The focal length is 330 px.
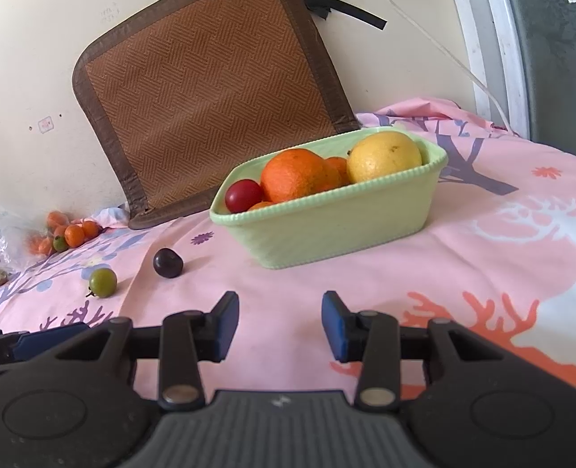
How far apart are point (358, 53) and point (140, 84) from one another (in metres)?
0.343

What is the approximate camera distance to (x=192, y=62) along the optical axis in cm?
43.4

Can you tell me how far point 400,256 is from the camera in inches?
8.30

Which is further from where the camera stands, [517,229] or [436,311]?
[517,229]

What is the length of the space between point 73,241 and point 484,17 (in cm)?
77.5

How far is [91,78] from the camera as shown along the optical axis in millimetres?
424

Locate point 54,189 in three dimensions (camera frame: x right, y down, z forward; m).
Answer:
(-0.437, -0.079, 0.509)

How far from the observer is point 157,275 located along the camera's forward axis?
0.938ft

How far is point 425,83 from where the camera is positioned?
486 mm

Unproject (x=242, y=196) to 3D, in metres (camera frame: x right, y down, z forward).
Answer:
(-0.035, -0.029, 0.249)

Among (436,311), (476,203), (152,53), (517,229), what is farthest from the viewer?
(152,53)

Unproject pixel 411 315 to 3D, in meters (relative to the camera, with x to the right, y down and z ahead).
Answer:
(0.065, 0.043, 0.163)

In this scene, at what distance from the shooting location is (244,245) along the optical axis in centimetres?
23.2

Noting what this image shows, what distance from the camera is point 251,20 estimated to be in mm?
410

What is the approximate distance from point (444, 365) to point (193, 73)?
49.4 cm

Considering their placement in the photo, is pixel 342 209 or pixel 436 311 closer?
pixel 436 311

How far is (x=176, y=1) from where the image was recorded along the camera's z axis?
15.28 inches

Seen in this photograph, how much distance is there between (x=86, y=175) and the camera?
507 mm

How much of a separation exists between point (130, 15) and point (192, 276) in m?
0.435

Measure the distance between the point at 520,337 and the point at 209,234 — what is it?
11.43 inches

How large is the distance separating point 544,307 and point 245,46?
47.2cm

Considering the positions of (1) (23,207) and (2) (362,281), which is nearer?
(2) (362,281)

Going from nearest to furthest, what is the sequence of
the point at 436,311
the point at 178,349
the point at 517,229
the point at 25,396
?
the point at 25,396
the point at 178,349
the point at 436,311
the point at 517,229
